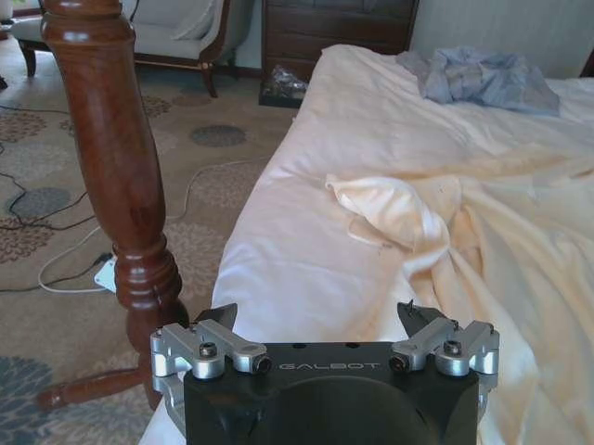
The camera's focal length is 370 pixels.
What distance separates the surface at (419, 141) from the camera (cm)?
73 cm.
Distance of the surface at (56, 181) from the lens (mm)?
1693 mm.
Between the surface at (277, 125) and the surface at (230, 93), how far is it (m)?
0.79 m.
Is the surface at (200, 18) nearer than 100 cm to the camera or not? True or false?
False.
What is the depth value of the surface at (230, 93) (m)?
3.03 m.
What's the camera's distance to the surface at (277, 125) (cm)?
250 cm.
